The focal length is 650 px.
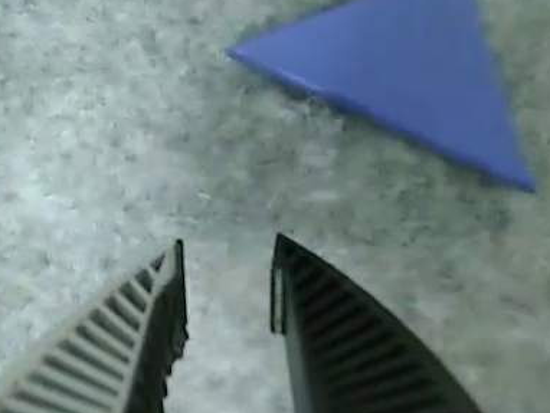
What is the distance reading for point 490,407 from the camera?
0.494 ft

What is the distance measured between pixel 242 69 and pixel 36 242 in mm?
56

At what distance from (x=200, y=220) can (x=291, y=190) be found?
0.066 ft

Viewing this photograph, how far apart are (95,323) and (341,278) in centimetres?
4.2

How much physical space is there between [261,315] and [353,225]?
28 millimetres

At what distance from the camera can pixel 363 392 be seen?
9.1 cm

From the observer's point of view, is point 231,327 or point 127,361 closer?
point 127,361

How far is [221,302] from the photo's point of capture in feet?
0.464

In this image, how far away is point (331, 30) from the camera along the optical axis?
12.6 centimetres

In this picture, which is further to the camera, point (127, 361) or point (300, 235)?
point (300, 235)

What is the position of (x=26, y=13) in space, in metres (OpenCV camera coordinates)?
(-0.049, -0.038, 0.126)

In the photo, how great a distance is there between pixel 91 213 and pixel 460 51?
8.2 cm

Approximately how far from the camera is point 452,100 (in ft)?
0.423

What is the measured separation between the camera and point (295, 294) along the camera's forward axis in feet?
0.368

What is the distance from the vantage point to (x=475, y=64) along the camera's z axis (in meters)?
0.128

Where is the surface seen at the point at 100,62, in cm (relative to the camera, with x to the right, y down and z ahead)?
(-3.5, -2.9, 12.8)

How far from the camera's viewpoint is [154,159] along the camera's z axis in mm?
133

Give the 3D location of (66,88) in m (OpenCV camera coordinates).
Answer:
(-0.042, -0.024, 0.129)

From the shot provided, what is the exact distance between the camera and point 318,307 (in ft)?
0.357

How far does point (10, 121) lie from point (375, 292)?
84mm
